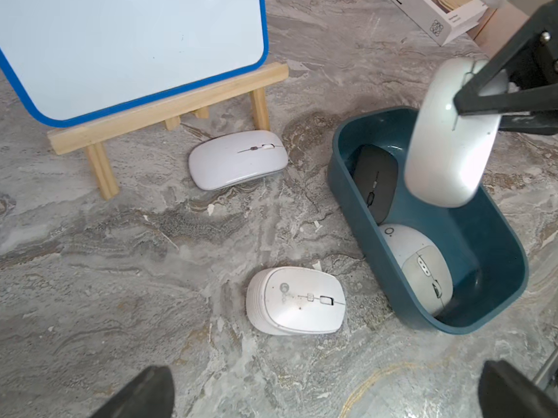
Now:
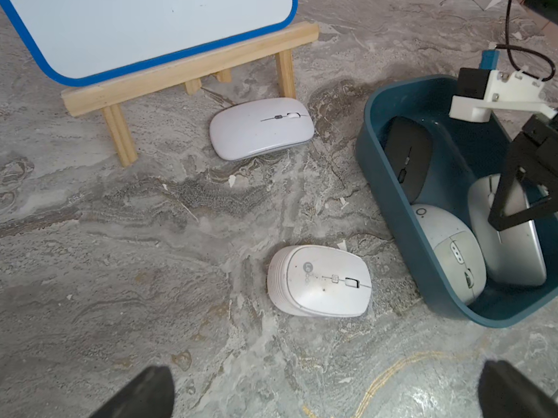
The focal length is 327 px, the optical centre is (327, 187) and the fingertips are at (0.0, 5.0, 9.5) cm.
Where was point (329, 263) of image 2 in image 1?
[304, 283]
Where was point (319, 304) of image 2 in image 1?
[296, 322]
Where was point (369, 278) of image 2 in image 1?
[343, 295]
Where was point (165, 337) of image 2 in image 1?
[147, 363]
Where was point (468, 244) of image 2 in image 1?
[434, 258]
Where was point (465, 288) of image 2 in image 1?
[434, 299]
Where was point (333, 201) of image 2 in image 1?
[307, 225]
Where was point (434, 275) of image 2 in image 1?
[401, 289]
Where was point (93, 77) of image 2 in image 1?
[78, 118]
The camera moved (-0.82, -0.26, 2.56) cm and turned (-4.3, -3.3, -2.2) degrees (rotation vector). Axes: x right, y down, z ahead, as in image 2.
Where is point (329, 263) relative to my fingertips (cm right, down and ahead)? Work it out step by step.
In image 1: (304, 283)
Lens distortion: small
Without the rotation = (304, 283) rotated by (4.3, 3.3, 2.2) degrees = (320, 256)
Shift in x = 320 - 329 = -9 px, too small to triangulate
Estimated depth ~ 29.3 cm
Right of the camera ~ 0.2 cm
Down from the camera ~ 6.4 cm
Offset = (right, down, depth) - fingertips = (0.2, 6.4, 29.3) - (0.0, 5.0, 9.5) = (0.2, 1.4, 19.8) cm
Would the fingertips close on that exact spot? no
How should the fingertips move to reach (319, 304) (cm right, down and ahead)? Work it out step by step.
In image 1: (296, 322)
Lens distortion: small, but non-square pixels can throw off triangulation
Estimated depth ~ 27.7 cm
Right of the camera ~ -0.6 cm
Down from the camera ~ 9.3 cm
Offset = (right, down, depth) - fingertips = (-0.6, 9.3, 27.7) - (0.0, 5.0, 9.5) = (-0.6, 4.3, 18.2) cm
Would the fingertips close on that exact spot? no
